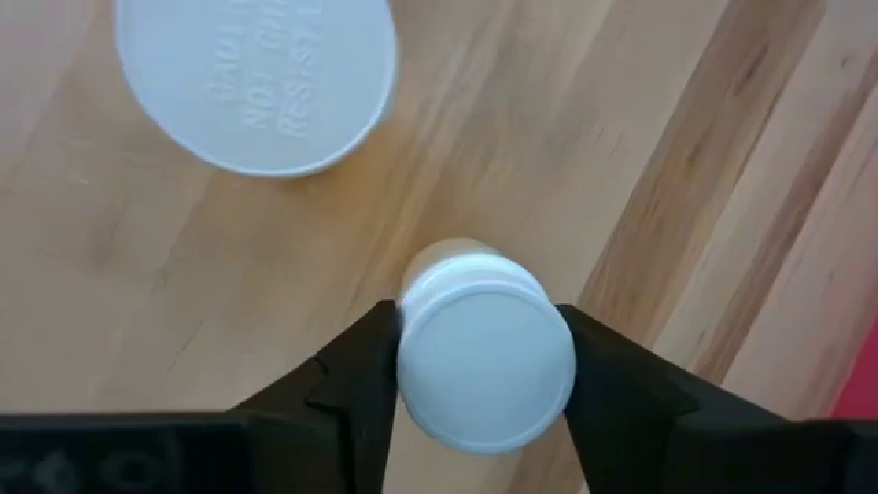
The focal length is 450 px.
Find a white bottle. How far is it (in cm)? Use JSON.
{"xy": [486, 364], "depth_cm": 8.7}
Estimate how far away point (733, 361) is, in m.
0.195
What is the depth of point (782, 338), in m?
0.202
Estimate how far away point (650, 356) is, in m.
0.078
